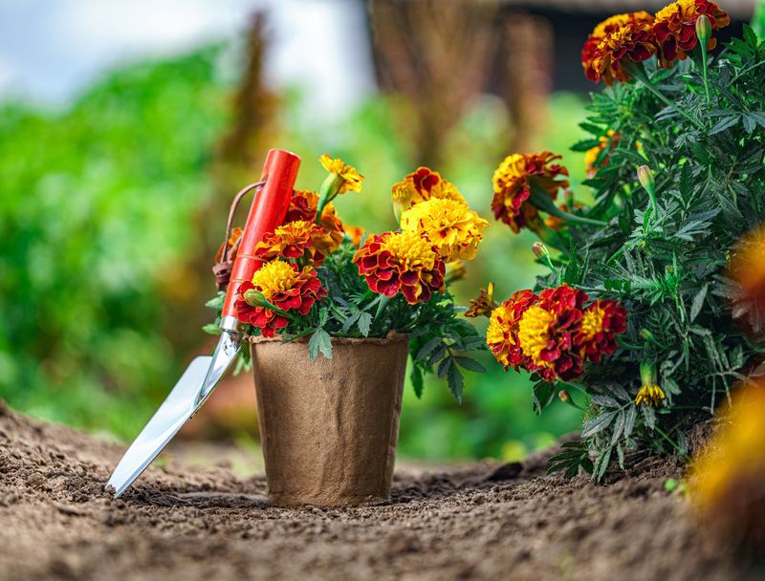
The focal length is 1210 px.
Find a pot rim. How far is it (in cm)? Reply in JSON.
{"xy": [338, 340], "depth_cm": 69.1}
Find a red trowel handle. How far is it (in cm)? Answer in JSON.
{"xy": [261, 222], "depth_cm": 71.4}
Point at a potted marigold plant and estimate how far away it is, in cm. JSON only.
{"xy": [353, 331], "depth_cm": 69.7}
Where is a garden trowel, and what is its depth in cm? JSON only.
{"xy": [229, 324], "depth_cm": 70.1}
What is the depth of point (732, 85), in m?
0.645
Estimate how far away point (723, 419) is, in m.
0.612
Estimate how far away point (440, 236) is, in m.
0.671
